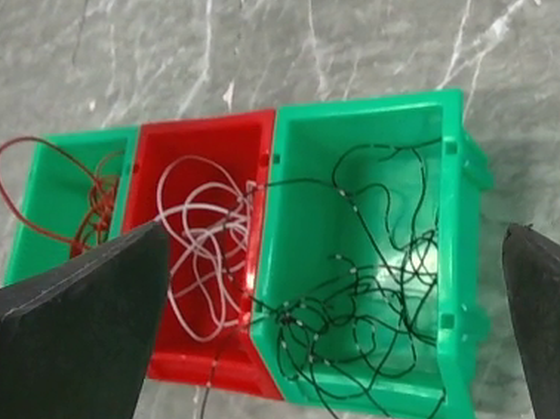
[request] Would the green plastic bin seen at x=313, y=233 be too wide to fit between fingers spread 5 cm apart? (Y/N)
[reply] Y
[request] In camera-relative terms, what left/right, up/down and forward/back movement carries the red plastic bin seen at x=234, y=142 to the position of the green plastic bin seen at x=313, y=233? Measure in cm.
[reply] right 5.9 / down 6.0 / back 3.6
